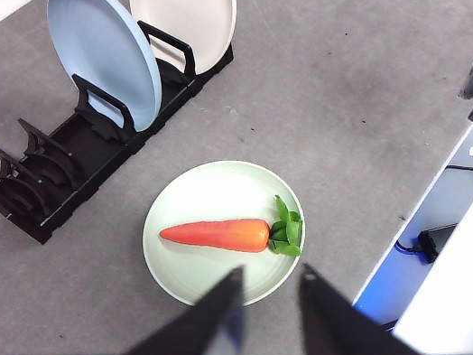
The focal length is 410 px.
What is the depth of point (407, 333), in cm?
46.0
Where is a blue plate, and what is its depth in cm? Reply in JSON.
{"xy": [101, 45], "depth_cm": 56.4}
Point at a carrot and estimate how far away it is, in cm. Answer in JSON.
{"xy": [242, 234], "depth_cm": 50.0}
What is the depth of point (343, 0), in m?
0.748
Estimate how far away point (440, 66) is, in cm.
66.0
